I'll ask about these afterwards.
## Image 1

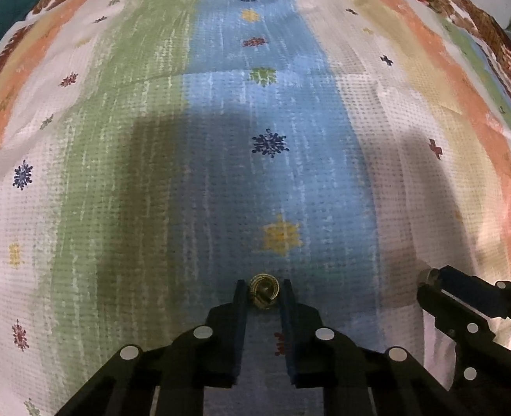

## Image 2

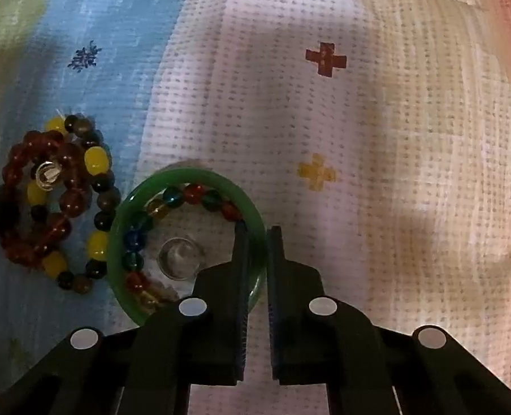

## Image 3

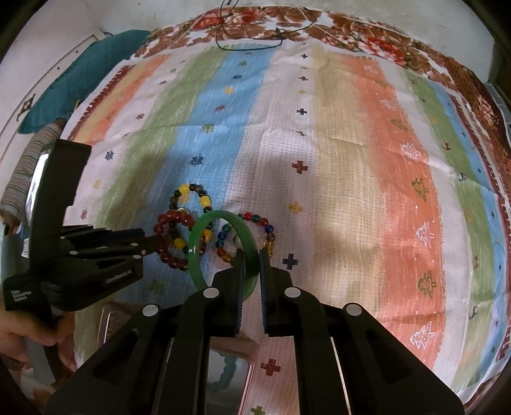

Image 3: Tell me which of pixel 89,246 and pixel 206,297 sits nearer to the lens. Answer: Pixel 206,297 is closest.
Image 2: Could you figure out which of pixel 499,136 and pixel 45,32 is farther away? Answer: Pixel 45,32 is more distant.
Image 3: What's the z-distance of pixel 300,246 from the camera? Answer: It's 0.196m away.
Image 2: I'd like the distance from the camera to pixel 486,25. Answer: 0.146m or so.
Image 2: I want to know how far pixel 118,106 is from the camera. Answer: Roughly 0.161m from the viewpoint.
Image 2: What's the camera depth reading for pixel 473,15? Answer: Roughly 0.148m.
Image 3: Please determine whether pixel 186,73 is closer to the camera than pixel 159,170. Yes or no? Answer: no
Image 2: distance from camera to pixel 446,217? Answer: About 0.135m from the camera.
